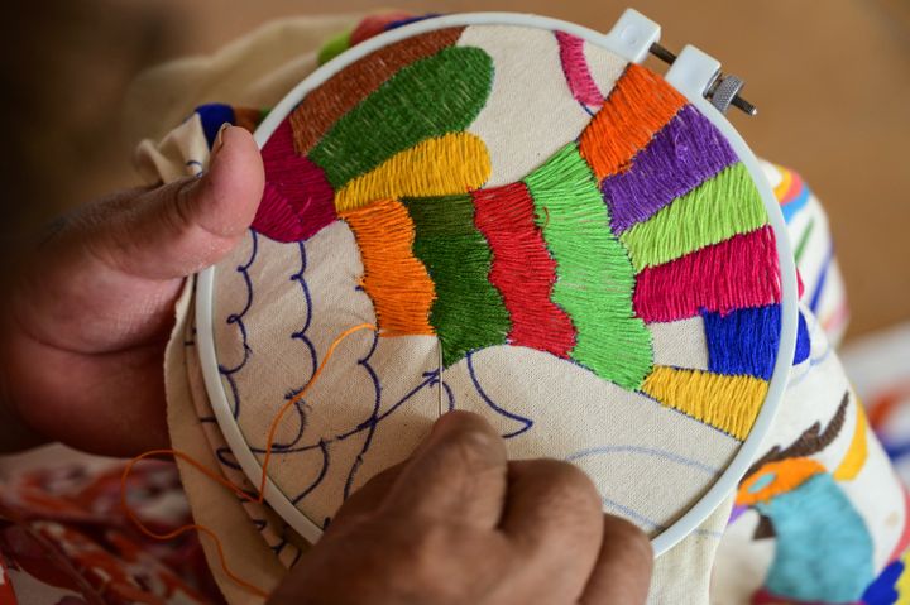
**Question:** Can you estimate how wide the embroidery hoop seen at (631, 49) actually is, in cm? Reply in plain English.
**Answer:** The embroidery hoop seen at (631, 49) is approximately 16.6cm in width.

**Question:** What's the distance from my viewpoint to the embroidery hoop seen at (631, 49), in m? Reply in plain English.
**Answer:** From the viewpoint of this photo, the embroidery hoop seen at (631, 49) is 0.386m away.

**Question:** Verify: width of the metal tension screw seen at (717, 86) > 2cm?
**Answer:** no

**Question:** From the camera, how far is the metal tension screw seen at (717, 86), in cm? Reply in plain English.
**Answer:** The camera is separated from the metal tension screw seen at (717, 86) by 38.6cm.

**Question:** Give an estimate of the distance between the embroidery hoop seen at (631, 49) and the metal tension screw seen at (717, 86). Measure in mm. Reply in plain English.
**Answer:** Straight-line distance, the embroidery hoop seen at (631, 49) to the metal tension screw seen at (717, 86): 27mm.

